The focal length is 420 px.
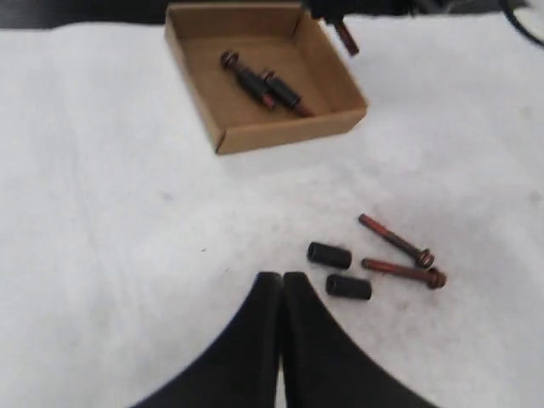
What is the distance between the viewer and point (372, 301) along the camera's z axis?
1.172 feet

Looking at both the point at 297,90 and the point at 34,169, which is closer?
the point at 34,169

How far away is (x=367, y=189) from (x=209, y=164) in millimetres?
159

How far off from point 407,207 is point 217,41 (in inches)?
10.28

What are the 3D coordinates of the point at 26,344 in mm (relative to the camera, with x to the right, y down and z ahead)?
(-150, 97, 259)

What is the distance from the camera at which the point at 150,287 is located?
300mm

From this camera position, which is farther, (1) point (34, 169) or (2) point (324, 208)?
(2) point (324, 208)

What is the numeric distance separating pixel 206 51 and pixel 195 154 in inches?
5.01

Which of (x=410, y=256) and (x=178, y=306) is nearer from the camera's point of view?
(x=178, y=306)

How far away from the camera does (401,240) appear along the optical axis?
38.3 cm

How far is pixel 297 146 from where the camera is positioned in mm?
412

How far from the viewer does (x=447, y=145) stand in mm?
492

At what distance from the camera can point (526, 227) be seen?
46.9 centimetres

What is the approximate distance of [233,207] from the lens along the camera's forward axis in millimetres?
354

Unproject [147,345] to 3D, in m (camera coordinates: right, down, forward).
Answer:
(-0.083, 0.107, 0.282)

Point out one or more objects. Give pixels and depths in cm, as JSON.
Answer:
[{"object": "sleeves", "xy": [329, 254], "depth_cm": 34.7}]

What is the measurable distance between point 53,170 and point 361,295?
25.8 centimetres

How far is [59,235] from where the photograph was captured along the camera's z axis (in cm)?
29.5
